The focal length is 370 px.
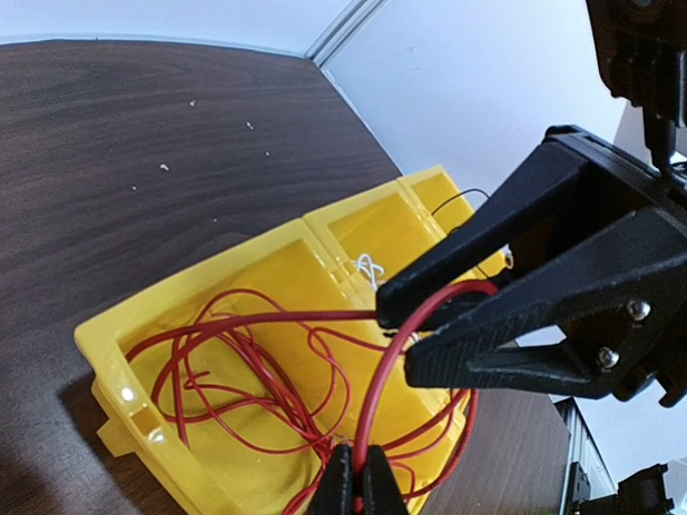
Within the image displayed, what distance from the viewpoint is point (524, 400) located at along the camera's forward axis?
41.0 cm

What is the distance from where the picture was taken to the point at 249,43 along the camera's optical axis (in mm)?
437

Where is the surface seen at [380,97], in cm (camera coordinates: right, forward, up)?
(5.5, 53.4, 24.4)

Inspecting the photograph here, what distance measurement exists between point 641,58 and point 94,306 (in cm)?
23.9

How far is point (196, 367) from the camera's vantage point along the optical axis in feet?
0.61

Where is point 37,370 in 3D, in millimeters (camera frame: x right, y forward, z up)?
(-142, 128, -51)

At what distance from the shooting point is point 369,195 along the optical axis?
0.24 m

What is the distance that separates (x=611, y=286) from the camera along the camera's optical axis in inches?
2.69

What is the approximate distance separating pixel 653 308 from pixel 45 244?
254 millimetres

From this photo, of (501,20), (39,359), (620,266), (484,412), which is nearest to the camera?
(620,266)

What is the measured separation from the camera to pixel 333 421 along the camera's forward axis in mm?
213

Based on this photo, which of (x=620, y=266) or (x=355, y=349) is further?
(x=355, y=349)

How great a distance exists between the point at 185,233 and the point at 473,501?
1.031 ft

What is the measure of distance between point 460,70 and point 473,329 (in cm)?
49.1

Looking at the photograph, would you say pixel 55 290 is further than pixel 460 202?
No

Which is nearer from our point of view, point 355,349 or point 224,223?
point 355,349

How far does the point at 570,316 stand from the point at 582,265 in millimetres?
12

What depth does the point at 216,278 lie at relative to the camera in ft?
0.43

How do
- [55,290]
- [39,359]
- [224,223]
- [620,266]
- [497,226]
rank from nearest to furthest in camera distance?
[620,266] → [497,226] → [39,359] → [55,290] → [224,223]

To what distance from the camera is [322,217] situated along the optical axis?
19.4 centimetres

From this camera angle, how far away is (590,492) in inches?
15.98

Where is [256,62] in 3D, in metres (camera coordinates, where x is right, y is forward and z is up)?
(-0.104, 0.399, 0.232)

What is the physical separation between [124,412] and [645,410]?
70.7cm
